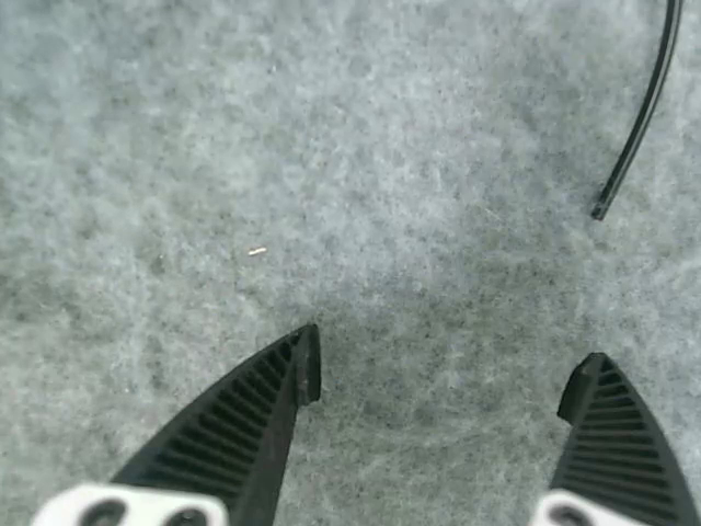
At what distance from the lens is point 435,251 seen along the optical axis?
131 mm

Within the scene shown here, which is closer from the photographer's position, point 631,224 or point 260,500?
point 260,500

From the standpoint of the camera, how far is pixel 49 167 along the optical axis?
115 millimetres

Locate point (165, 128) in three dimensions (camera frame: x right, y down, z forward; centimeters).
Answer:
(-4.7, -3.2, 11.9)

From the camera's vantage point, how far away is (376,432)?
130 mm

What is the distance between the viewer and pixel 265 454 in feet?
0.289

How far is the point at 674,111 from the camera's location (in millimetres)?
142

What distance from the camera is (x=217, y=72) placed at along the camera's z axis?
4.74 inches

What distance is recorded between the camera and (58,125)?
11.5 cm

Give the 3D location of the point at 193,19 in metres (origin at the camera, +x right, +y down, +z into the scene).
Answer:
(-0.040, -0.059, 0.119)

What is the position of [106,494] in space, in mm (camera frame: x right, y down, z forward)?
(-37, 34, 72)

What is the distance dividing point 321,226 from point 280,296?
21mm

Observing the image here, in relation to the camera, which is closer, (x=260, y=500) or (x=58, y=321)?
(x=260, y=500)

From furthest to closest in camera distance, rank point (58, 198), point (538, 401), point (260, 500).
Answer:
point (538, 401) → point (58, 198) → point (260, 500)

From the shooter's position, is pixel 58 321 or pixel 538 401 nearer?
pixel 58 321

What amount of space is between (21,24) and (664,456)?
0.527 feet

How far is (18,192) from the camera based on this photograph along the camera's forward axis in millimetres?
114

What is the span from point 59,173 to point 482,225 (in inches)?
4.13

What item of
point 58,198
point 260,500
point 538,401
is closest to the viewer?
point 260,500

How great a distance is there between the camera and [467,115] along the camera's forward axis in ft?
0.430

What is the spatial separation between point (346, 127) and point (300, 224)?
2.7 cm

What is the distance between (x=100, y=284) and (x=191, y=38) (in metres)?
0.062
